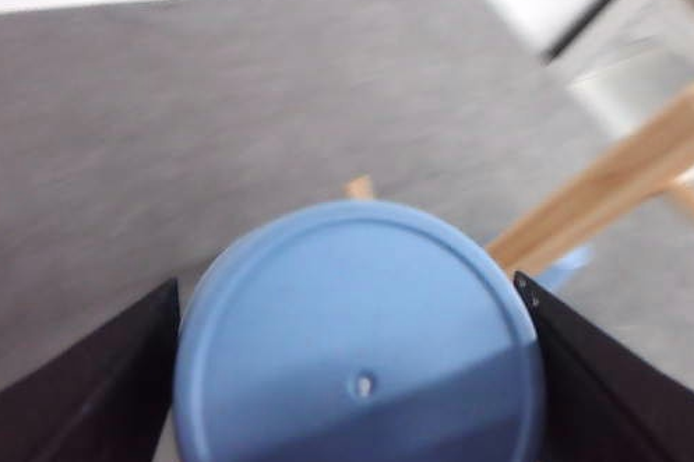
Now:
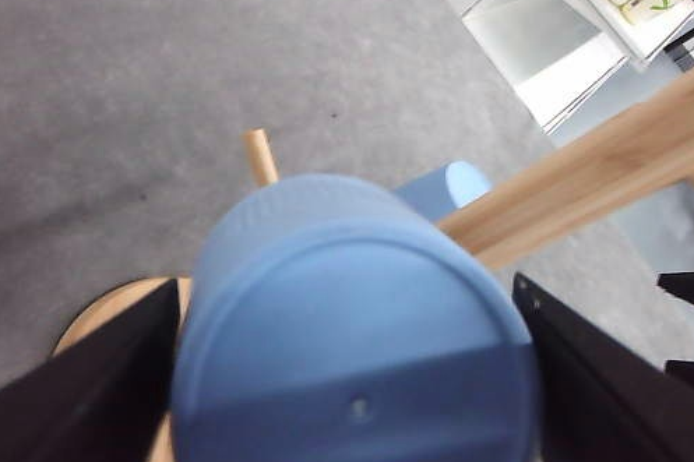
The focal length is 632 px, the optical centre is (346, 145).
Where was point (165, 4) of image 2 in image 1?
[291, 88]
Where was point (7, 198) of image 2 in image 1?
[177, 242]
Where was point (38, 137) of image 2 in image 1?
[198, 196]
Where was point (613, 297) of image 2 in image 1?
out of view
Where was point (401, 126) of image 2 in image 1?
[501, 181]
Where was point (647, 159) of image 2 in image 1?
[623, 180]
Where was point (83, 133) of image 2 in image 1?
[230, 192]
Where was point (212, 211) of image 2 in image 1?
hidden
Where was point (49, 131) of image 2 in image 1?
[206, 191]
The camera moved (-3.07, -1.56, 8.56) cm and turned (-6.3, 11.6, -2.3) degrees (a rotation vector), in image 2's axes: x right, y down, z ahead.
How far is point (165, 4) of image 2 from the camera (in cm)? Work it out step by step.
Same point in image 1: (291, 88)
Lens distortion: small
Corrected for the turn = (291, 88) rotated by (6.3, -11.6, 2.3) degrees = (160, 8)
Disparity in x = 160 - 165 = -5 px, too small to triangulate
Depth ≈ 54.8 cm
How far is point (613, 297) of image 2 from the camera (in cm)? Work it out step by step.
Same point in image 1: out of view, so can't triangulate
Depth ≈ 75.2 cm
